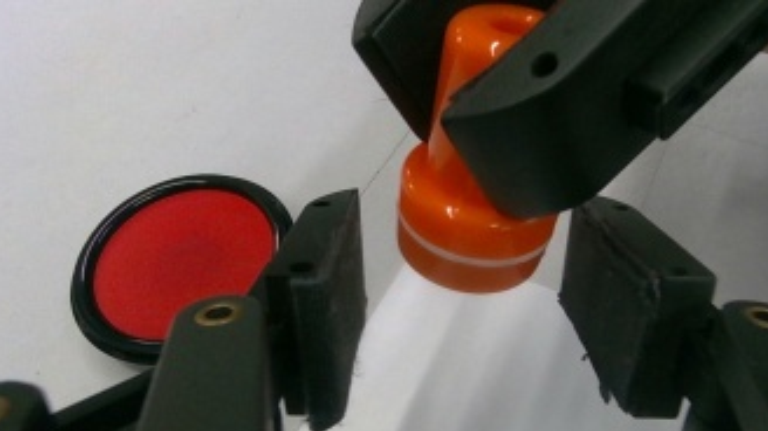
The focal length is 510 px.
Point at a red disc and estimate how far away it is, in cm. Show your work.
Pixel: (188, 251)
Endpoints: (96, 304), (261, 212)
Size in pixels = √((261 - 96)² + (304 - 212)²) = 189 px
Actual size ≈ 5.6 cm
Depth = focal length · actual size / size in pixels = 510 · 5.6 / 189 = 15.1 cm
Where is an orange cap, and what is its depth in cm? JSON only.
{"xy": [474, 249], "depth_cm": 8.4}
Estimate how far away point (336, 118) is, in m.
0.206
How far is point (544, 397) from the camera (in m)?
0.146
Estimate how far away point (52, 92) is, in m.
0.219
